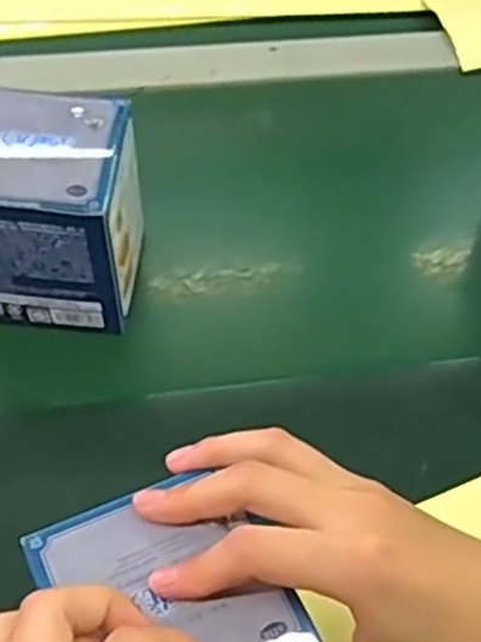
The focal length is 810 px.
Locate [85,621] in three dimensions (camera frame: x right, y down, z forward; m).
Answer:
(-0.048, 0.092, 0.241)

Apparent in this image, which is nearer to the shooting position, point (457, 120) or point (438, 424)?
point (438, 424)

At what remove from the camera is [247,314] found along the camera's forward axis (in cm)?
63.3

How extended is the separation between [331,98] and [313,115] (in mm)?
16

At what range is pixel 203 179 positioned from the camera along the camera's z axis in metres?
0.59

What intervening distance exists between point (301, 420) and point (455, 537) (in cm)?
15.2

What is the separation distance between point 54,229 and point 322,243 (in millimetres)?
295

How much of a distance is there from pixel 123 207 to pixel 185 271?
0.19m

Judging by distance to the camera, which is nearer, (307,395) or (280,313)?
(307,395)

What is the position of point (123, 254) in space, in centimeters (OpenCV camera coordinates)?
(-6.1, -3.3, 43.2)

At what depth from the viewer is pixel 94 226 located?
1.275 feet

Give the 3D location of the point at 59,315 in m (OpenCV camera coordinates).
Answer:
(-0.097, -0.002, 0.443)

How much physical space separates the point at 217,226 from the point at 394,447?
10.04 inches

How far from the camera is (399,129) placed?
628 millimetres

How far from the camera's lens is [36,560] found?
0.28 metres

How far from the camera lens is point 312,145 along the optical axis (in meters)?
0.61

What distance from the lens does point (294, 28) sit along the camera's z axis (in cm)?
63.4

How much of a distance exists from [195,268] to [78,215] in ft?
0.77

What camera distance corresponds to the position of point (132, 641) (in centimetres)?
22.5

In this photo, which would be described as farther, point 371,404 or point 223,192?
point 223,192

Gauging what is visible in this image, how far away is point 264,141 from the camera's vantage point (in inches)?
23.27
